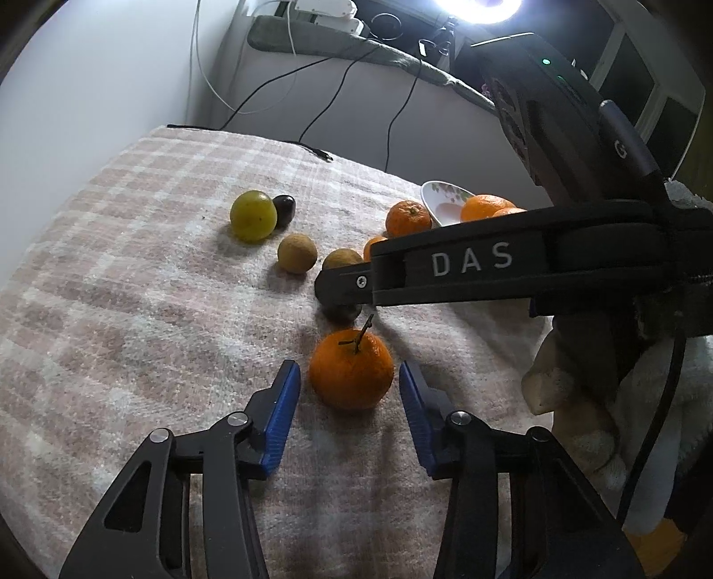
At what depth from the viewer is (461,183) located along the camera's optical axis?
633 millimetres

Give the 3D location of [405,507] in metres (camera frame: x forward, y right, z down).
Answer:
(0.095, 0.025, 0.096)

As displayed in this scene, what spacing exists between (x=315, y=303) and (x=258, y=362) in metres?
0.05

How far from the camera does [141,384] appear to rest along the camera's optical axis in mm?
91

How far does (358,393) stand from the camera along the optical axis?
0.11m

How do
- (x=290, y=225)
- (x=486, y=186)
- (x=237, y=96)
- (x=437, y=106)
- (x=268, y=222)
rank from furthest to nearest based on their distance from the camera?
(x=486, y=186) > (x=437, y=106) > (x=237, y=96) > (x=290, y=225) > (x=268, y=222)

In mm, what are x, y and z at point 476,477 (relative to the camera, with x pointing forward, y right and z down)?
(52, 31, 45)

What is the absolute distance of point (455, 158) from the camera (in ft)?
1.89

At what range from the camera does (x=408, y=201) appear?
0.739 ft

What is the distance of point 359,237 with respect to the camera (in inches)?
8.68

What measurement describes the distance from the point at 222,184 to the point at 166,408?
7.39 inches

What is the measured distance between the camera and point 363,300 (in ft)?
0.40

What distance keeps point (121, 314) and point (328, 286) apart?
0.11 m

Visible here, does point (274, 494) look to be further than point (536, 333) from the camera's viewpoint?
No

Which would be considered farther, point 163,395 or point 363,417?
point 363,417

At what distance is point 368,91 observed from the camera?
0.45 meters

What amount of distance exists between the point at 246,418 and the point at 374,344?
6.4 cm
